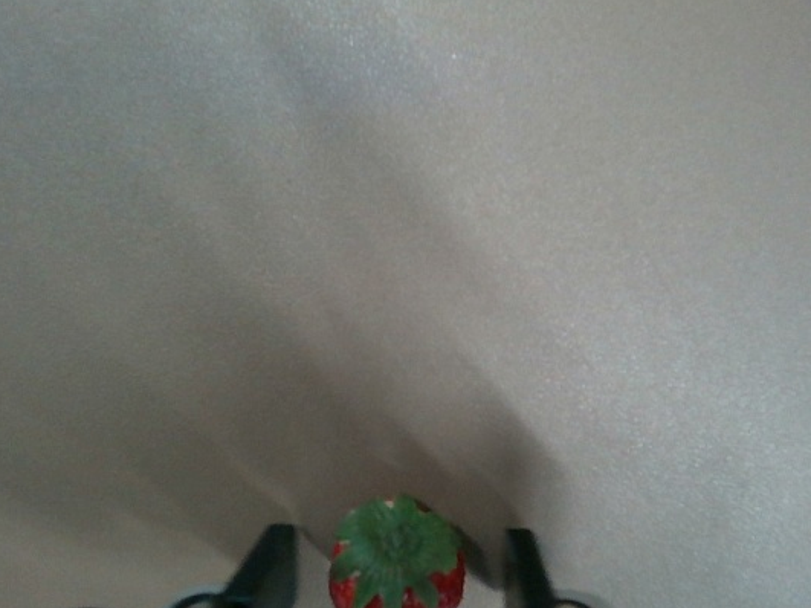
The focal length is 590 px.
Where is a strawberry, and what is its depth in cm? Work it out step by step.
Position in the image: (396, 558)
Opposite edges: (331, 579), (463, 557)
Size in pixels = sqrt((463 - 331)**2 + (579 - 557)**2) = 134 px
Real size ~ 3.3 cm
Distance from the camera = focal length * real size / size in pixels = 590 * 3.3 / 134 = 14.5 cm
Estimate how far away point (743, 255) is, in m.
0.139
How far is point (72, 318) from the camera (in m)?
0.144
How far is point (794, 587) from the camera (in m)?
0.154
